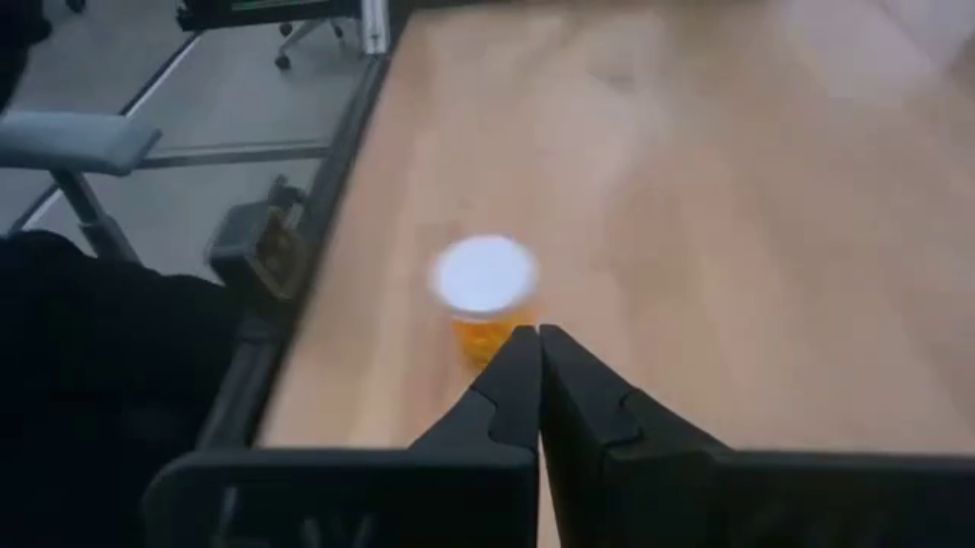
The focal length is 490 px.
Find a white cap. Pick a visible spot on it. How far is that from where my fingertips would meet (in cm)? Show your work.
Where the fingertips would meet: pixel (531, 358), depth ≈ 10.9 cm
White cap: pixel (485, 268), depth ≈ 22.2 cm
Forward = object depth - fingertip depth = 22.2 - 10.9 = 11.3 cm
Right of the fingertips ≈ -1.0 cm
Down from the fingertips ≈ -2.1 cm
Straight-line distance = √(forward² + right² + down²) = √(11.3² + (-1.0)² + (-2.1)²) = 11.5 cm
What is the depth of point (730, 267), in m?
0.290
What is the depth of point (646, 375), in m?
0.250
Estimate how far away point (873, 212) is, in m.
0.307
